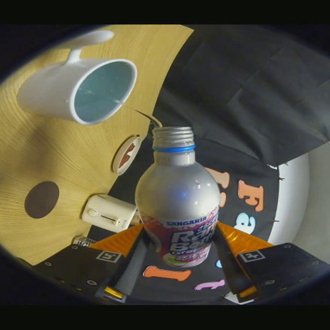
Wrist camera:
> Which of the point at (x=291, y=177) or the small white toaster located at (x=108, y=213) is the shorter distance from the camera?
small white toaster located at (x=108, y=213)
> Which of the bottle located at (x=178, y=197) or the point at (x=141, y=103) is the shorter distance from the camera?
bottle located at (x=178, y=197)
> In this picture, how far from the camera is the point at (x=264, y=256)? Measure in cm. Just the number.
5.9
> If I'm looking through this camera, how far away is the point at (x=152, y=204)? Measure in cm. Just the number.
9.7
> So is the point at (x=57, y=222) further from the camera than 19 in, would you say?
No.
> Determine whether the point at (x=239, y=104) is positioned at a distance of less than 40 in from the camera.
Yes.
